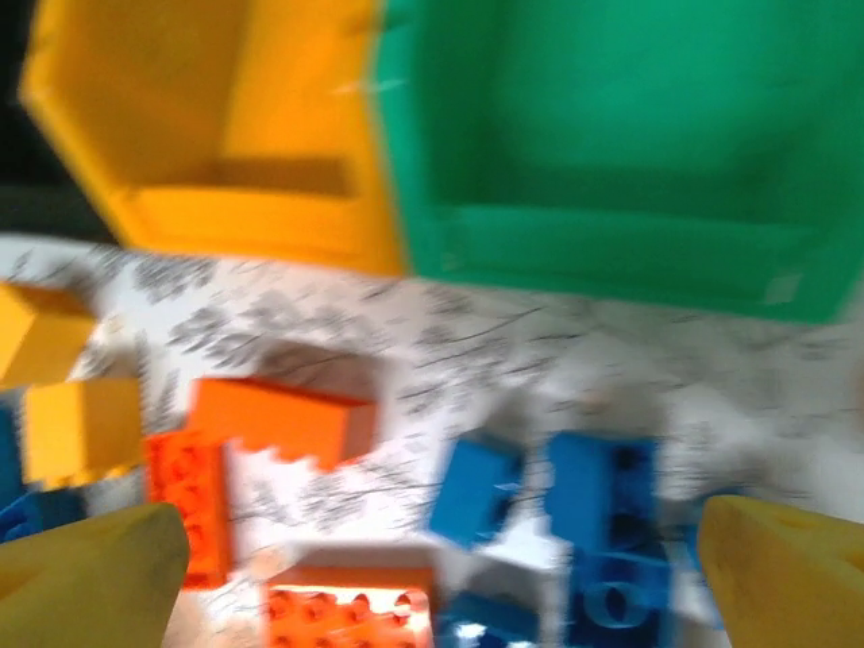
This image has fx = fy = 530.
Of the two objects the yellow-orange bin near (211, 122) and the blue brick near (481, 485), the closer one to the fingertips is the blue brick.
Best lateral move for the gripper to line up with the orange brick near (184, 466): left.
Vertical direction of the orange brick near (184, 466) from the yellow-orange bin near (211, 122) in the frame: down
